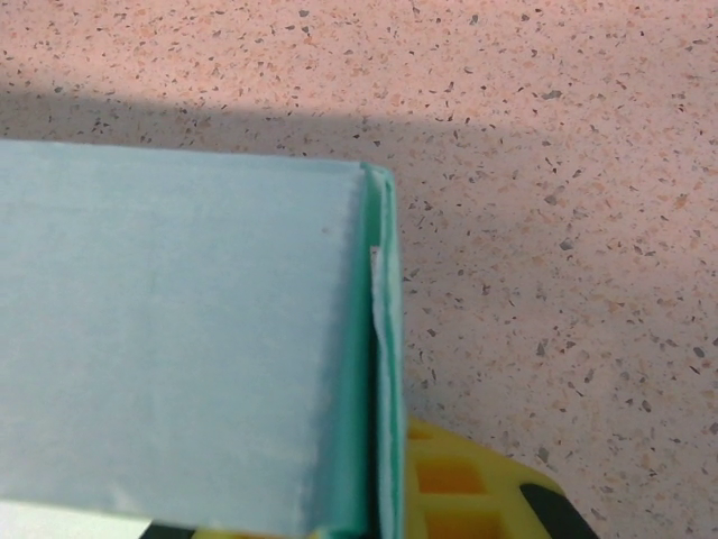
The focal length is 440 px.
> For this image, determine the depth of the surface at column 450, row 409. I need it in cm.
13.6cm
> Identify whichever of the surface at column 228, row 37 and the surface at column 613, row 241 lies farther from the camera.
the surface at column 228, row 37
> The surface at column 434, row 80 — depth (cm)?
17.2cm
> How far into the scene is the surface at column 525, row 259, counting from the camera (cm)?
14.8cm
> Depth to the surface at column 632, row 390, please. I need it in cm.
13.4cm
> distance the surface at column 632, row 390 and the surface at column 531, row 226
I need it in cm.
6.0cm
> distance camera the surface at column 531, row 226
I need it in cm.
15.1cm
